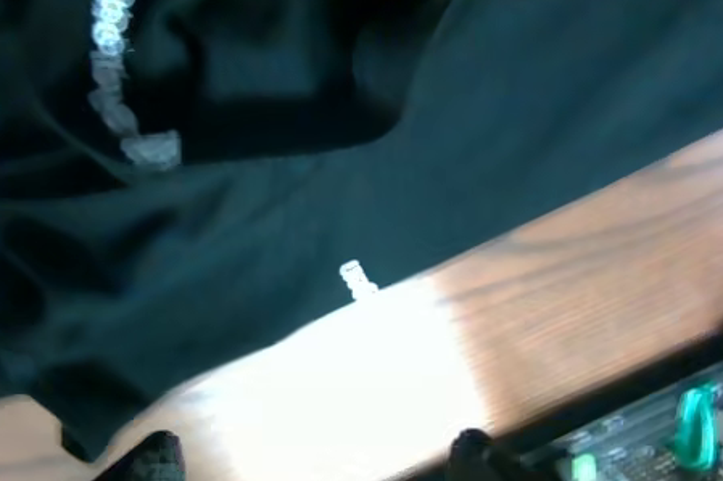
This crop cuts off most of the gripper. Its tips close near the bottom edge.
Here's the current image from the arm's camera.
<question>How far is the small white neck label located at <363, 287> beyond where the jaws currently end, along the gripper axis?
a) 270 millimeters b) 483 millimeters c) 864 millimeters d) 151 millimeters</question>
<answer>d) 151 millimeters</answer>
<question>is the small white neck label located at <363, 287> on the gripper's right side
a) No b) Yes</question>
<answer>b) Yes</answer>
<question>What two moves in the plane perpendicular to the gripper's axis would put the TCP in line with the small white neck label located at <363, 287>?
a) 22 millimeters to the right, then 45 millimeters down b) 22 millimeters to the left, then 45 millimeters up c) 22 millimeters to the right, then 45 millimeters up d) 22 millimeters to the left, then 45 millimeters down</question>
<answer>a) 22 millimeters to the right, then 45 millimeters down</answer>
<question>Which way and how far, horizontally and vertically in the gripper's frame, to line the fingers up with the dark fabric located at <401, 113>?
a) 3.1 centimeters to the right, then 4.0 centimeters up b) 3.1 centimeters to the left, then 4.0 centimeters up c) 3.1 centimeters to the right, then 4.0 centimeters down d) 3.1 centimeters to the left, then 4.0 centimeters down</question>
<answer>a) 3.1 centimeters to the right, then 4.0 centimeters up</answer>
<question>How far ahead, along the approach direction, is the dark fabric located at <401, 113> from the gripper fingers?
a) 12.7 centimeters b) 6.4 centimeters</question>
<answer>a) 12.7 centimeters</answer>
